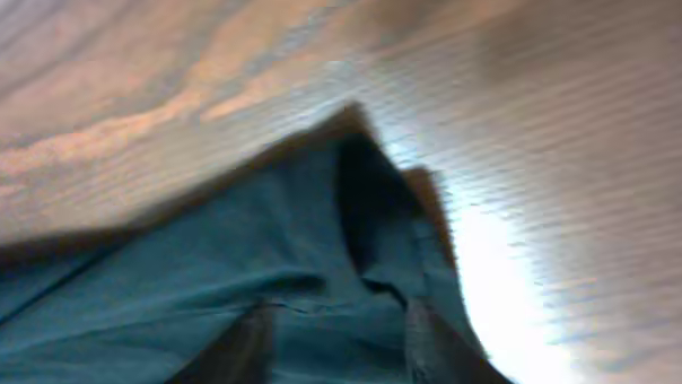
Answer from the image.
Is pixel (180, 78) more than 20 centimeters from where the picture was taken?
no
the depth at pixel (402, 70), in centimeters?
13.8 centimeters
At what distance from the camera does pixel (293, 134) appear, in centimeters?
16.1 centimeters
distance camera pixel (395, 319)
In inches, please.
7.4 inches
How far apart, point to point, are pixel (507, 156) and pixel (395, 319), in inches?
3.8 inches
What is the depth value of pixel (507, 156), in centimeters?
14.3 centimeters
